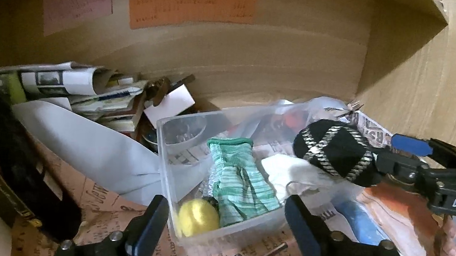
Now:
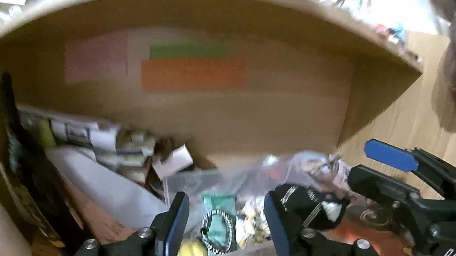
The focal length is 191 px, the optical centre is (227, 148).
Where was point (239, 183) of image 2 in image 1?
[251, 128]
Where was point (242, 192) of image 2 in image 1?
[257, 139]
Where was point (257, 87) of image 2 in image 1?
[268, 19]
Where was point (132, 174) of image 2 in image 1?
[118, 123]
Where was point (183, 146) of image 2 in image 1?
[181, 86]
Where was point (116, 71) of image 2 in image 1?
[99, 11]
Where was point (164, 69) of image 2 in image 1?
[156, 0]
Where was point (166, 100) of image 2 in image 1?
[160, 35]
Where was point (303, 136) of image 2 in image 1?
[321, 80]
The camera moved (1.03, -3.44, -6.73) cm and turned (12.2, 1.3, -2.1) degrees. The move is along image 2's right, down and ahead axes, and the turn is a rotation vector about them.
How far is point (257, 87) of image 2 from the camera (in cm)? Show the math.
In image 1: (268, 19)
Lens distortion: too large to triangulate
Depth by eye ≈ 38.4 cm
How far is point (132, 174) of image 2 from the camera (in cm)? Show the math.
In image 1: (118, 123)
Lens distortion: too large to triangulate
Depth by eye ≈ 28.5 cm
